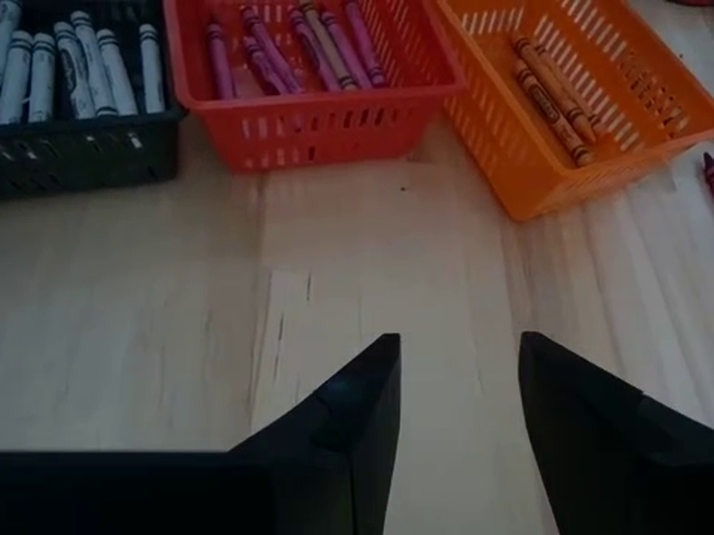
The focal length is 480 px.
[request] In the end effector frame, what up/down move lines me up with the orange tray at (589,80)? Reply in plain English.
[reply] Target offset 6.1 centimeters up.
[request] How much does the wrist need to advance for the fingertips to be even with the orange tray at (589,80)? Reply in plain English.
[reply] About 21.7 centimeters along the axis.
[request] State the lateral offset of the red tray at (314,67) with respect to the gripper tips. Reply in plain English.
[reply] Something like 6.7 centimeters left.
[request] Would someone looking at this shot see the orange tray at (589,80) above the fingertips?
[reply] Yes.
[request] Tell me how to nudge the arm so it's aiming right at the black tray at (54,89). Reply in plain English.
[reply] Approximately 17.9 centimeters left and 5.6 centimeters up.
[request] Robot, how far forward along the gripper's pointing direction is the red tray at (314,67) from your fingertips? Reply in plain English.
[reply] About 18.8 centimeters.
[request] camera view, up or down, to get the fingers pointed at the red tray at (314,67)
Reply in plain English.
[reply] Up.
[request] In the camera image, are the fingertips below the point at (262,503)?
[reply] No.
